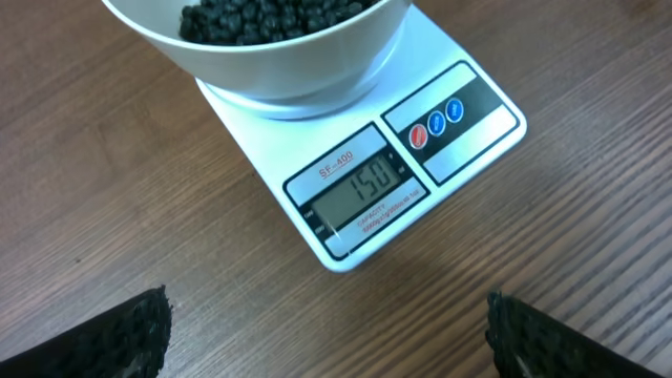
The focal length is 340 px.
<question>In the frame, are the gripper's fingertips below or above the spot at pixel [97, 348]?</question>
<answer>The gripper's fingertips appear above the spot at pixel [97, 348] in the frame.</answer>
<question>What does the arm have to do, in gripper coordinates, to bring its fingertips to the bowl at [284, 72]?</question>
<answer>Shift 0.9 in left, 2.1 in up and 3.3 in forward.</answer>
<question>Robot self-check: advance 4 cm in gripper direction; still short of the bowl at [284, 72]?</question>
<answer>Yes</answer>
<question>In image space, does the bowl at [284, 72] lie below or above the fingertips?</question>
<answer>The bowl at [284, 72] appears above the fingertips in the image.</answer>
